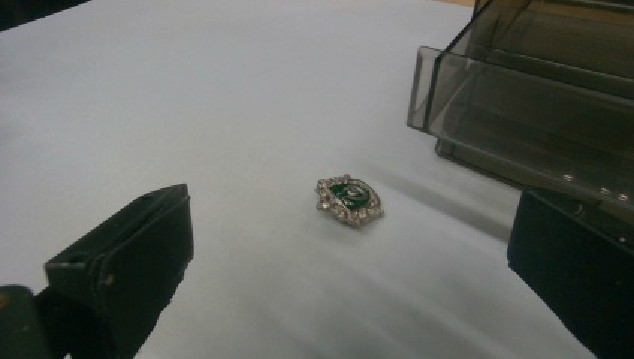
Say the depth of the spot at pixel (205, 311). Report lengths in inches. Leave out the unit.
6
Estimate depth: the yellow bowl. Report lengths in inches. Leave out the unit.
can't see any yellow bowl
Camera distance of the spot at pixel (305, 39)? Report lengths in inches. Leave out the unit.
12
